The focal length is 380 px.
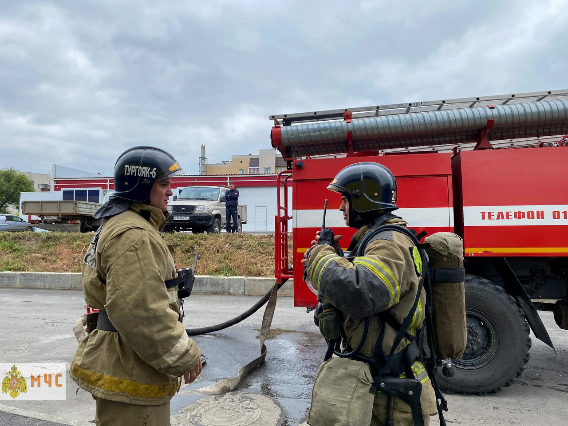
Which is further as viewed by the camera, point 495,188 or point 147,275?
point 495,188

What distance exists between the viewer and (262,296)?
9047 millimetres

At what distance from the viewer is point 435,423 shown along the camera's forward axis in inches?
129

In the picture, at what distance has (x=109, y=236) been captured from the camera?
68.0 inches

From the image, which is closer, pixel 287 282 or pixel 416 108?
pixel 416 108

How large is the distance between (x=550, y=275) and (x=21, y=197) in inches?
1588

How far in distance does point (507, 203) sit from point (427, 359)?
2610 mm

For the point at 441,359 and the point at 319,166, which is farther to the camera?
the point at 319,166

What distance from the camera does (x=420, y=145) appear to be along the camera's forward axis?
4.89 metres

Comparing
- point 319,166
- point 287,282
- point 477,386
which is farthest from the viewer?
point 287,282

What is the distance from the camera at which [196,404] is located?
3.49m

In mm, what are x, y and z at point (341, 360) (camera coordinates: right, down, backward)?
(278, 718, -1860)

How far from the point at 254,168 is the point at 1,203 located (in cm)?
3494

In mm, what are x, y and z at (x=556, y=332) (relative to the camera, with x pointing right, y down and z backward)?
(4366, 1915, -6102)

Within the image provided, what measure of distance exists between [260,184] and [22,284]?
18.9 meters

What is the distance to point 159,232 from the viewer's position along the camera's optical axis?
2.06m

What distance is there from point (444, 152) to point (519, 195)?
0.90 meters

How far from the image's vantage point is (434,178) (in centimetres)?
429

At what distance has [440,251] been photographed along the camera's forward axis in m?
2.13

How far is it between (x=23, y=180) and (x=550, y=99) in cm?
5809

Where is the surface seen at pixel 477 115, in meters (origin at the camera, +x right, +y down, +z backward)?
(2.23, -1.13, -4.41)

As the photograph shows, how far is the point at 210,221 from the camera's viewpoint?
12.7 m

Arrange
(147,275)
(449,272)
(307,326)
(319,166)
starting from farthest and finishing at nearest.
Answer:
(307,326), (319,166), (449,272), (147,275)
